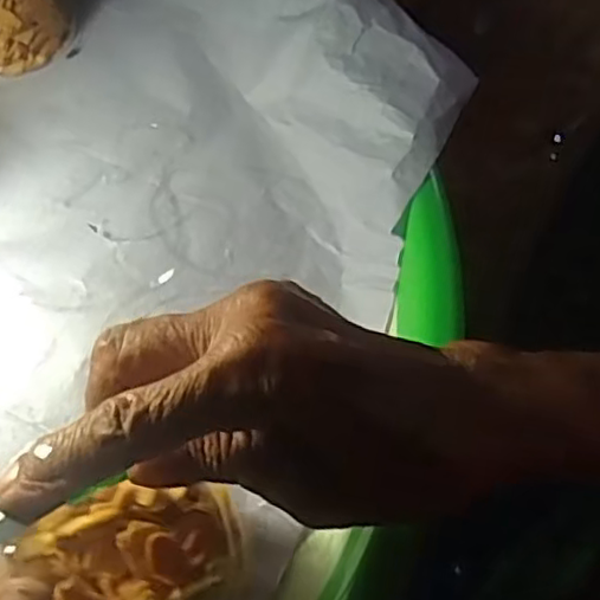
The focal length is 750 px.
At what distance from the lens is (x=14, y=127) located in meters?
0.41

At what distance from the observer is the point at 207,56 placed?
0.43 m

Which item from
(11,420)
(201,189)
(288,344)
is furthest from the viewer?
(201,189)

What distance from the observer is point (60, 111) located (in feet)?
1.36

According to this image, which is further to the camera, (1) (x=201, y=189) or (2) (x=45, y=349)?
(1) (x=201, y=189)

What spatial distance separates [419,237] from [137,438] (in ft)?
0.57

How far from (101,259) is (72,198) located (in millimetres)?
46

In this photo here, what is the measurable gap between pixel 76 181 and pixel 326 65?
143mm

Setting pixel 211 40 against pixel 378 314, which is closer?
pixel 378 314

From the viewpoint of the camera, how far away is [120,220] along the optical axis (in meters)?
0.38

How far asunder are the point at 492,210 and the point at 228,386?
0.813 ft

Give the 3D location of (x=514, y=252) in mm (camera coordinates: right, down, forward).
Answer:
(118, -27, 429)

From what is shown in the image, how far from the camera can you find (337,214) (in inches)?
14.65

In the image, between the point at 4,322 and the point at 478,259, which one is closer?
the point at 4,322

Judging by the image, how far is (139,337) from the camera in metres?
0.23

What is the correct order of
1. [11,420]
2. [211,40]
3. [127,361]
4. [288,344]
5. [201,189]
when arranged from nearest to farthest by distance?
[288,344] < [127,361] < [11,420] < [201,189] < [211,40]

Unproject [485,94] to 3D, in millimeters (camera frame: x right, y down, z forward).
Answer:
(100, -113, 413)

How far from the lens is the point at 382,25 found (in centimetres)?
37.7

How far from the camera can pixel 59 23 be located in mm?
439

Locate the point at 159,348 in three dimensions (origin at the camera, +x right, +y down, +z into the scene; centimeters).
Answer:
(-4.3, 1.4, 22.6)

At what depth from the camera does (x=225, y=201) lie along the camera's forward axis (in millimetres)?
383

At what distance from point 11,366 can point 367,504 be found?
0.615 ft

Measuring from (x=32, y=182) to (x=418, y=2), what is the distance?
0.801 ft
